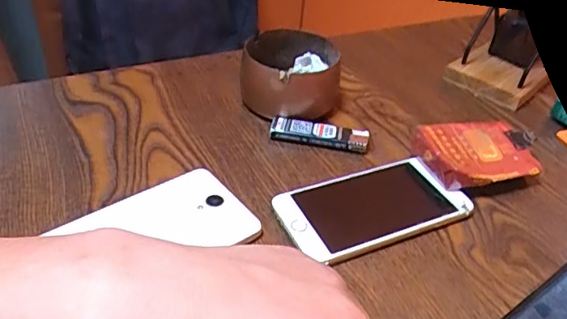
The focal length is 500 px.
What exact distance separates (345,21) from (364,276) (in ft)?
3.400

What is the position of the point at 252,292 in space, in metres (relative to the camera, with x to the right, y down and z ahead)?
(-0.012, 0.050, 0.188)

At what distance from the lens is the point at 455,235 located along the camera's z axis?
1.129 ft

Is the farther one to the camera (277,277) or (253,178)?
(253,178)

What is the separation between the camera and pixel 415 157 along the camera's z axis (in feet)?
1.302

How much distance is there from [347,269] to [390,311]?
3.7 centimetres

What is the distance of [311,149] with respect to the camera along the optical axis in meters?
0.409

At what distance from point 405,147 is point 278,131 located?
0.106m

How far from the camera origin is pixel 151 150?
0.391 meters

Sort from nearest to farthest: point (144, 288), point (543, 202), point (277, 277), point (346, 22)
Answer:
point (144, 288) → point (277, 277) → point (543, 202) → point (346, 22)

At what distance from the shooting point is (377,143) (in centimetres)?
41.7

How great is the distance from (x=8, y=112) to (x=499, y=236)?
39.5 centimetres

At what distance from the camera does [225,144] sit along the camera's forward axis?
40.3 centimetres

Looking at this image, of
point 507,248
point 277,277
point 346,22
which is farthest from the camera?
point 346,22

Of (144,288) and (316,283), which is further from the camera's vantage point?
(316,283)

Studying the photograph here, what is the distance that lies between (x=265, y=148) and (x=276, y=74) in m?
0.065

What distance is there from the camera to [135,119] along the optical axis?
1.373ft

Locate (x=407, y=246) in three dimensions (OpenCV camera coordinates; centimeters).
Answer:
(8.2, 5.8, 33.6)

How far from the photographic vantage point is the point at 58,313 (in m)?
0.166

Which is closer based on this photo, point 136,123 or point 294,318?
point 294,318

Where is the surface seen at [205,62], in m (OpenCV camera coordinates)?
(-0.078, -0.097, 0.505)

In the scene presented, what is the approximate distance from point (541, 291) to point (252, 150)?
0.740 ft

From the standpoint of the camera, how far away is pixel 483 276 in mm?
322
